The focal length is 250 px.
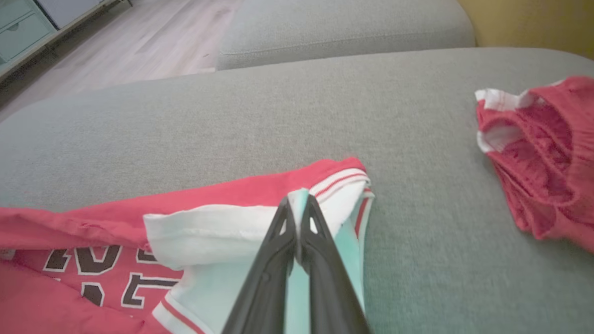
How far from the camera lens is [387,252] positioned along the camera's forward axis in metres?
0.170

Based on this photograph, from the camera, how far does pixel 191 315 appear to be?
0.509 feet

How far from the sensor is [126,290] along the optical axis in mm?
182

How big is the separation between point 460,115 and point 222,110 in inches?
10.28

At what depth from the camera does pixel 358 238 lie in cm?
17.0

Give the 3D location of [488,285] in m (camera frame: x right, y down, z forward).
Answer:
(0.122, 0.076, 0.149)

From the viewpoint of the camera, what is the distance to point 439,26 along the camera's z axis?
0.468 metres

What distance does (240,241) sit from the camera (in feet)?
0.460

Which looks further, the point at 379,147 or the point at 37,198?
the point at 37,198

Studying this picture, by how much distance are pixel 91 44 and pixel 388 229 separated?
8.558ft

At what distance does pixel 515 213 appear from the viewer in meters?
0.171

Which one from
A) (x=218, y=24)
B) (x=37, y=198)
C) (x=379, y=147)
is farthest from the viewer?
(x=218, y=24)

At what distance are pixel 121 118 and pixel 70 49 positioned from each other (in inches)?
94.39

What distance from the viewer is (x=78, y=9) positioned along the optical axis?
1.910 metres

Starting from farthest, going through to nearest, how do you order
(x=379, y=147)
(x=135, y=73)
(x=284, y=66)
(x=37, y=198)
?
(x=135, y=73)
(x=284, y=66)
(x=37, y=198)
(x=379, y=147)

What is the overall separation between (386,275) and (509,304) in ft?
0.243

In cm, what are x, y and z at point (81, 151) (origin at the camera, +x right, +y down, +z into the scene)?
(-27.4, -2.1, 30.5)

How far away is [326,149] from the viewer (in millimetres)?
236

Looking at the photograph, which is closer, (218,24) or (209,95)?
(209,95)

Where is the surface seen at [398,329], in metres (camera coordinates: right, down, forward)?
(0.063, 0.100, 0.143)

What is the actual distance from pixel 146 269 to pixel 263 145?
0.487 feet

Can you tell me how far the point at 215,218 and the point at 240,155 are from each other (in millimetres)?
113

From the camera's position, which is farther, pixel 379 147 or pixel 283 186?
pixel 379 147
